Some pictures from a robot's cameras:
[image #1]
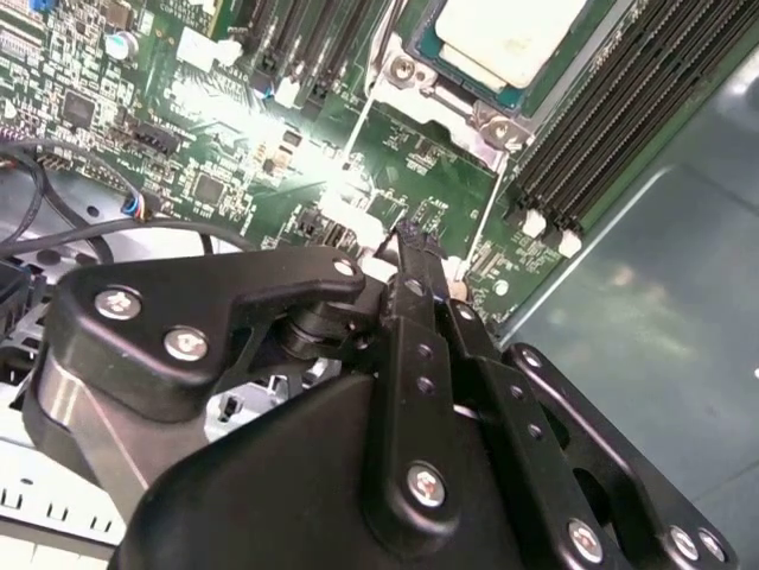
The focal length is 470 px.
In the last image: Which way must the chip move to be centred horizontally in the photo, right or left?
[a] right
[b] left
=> [a]
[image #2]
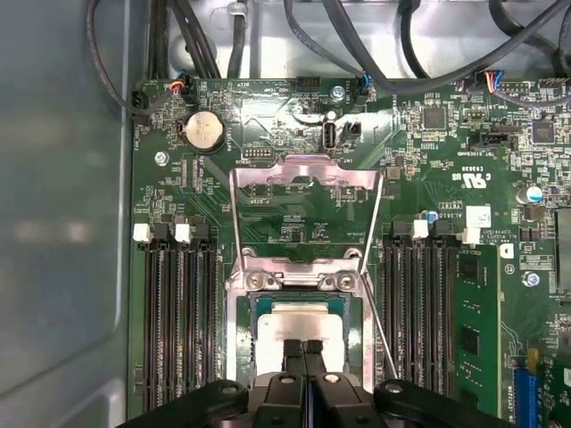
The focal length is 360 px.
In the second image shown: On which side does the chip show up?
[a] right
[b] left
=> [a]
